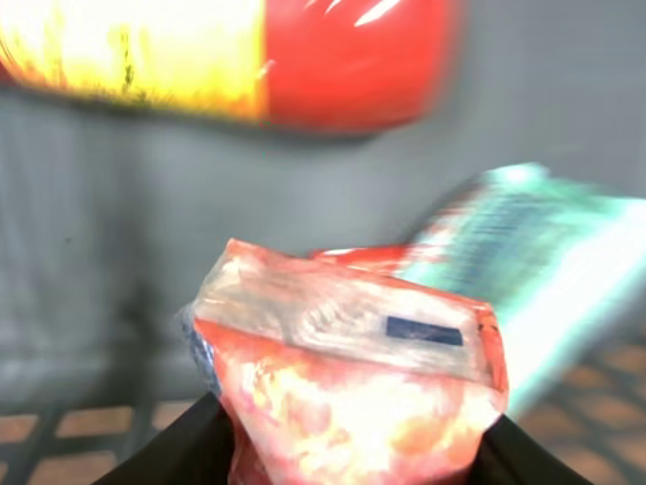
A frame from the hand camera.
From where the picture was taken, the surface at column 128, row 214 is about 18 centimetres away.
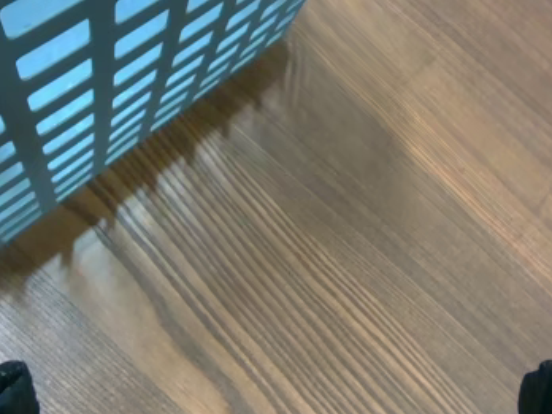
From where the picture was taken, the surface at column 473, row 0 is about 52 centimetres away.
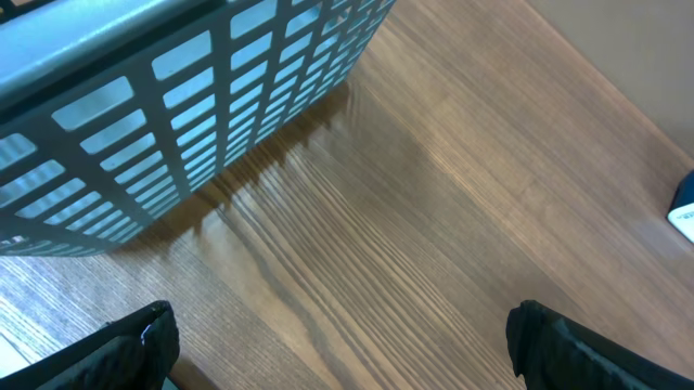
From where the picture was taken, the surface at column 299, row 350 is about 33 centimetres away.
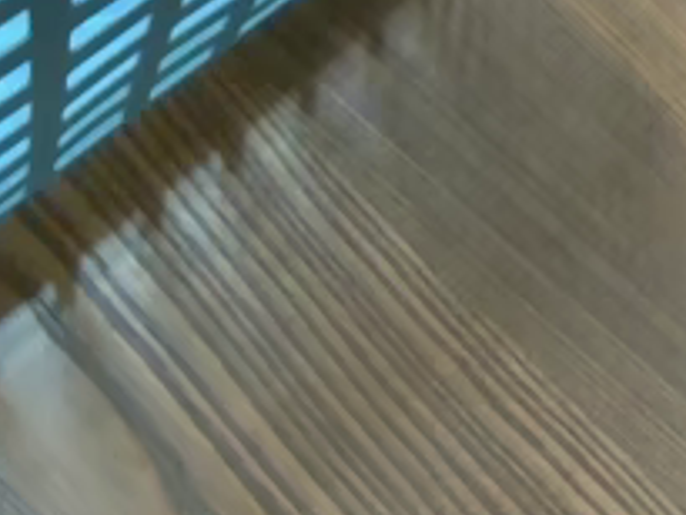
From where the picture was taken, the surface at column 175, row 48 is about 32 centimetres away.
